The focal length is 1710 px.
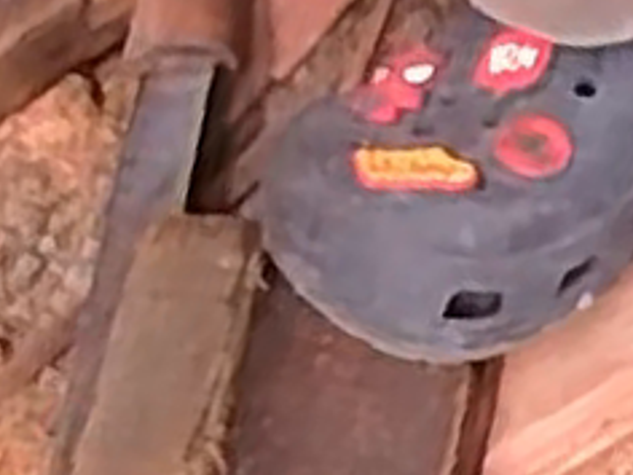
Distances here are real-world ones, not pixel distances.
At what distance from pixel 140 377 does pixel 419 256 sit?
0.298 ft

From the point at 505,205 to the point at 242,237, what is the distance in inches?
3.29

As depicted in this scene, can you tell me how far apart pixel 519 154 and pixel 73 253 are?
0.196m

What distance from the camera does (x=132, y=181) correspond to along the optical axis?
0.587 metres

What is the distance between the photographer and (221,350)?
48.2cm

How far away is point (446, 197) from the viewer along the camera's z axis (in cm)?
45.3

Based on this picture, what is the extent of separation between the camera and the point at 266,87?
2.057ft

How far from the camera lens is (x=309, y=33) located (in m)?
0.629

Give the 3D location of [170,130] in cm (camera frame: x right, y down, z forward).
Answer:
(-4.9, -3.6, 59.1)

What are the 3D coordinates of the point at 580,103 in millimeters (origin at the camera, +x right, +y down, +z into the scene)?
(74, -38, 478)

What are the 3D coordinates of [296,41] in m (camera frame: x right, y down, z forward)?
(-0.007, -0.071, 0.628)

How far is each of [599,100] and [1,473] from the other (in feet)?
0.761

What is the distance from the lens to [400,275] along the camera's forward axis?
446 millimetres

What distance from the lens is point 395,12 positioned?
0.635 meters

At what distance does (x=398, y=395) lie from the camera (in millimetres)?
472

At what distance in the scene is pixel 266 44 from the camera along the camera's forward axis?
24.64 inches
